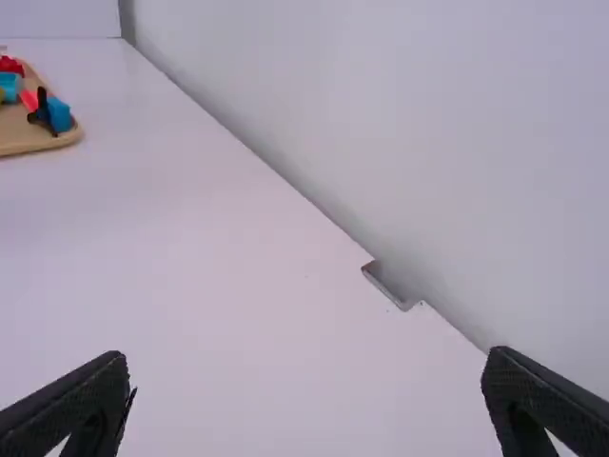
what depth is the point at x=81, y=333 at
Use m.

About 0.280 meters

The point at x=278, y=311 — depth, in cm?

About 33.3 centimeters

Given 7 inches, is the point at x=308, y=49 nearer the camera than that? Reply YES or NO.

NO

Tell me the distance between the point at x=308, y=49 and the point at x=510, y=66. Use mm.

About 232 millimeters

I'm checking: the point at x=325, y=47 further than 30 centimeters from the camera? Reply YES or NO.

YES

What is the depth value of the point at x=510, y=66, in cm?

About 29.0 centimeters

